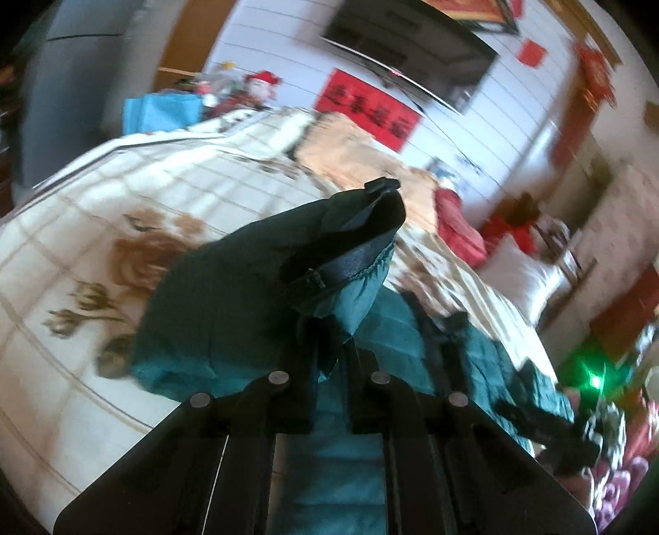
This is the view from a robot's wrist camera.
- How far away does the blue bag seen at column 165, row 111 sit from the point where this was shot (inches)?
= 23.6
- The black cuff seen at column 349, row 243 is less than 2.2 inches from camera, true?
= No
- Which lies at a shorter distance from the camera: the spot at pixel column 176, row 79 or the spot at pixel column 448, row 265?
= spot at pixel column 448, row 265
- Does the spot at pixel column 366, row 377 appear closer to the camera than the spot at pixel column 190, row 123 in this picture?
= Yes
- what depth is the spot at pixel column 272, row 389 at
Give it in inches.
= 2.7
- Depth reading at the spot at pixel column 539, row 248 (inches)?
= 38.6
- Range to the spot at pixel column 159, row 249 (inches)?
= 10.9
